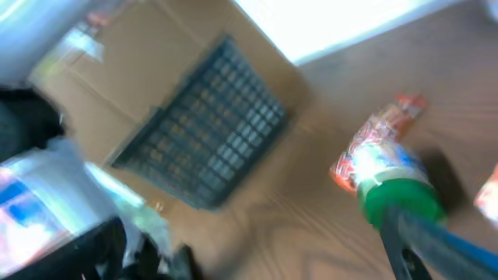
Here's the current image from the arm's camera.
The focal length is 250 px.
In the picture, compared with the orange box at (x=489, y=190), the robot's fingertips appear lower.
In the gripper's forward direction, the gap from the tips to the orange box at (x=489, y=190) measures 9.3 centimetres.
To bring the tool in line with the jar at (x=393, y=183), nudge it right.
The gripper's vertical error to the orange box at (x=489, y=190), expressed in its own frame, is 4.9 centimetres down.
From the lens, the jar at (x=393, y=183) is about 23.4 centimetres away.
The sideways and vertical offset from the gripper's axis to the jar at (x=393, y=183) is 13.6 centimetres right and 6.3 centimetres down.
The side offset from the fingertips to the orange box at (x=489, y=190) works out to 19.2 centimetres right.
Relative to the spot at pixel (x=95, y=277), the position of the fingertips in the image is higher.
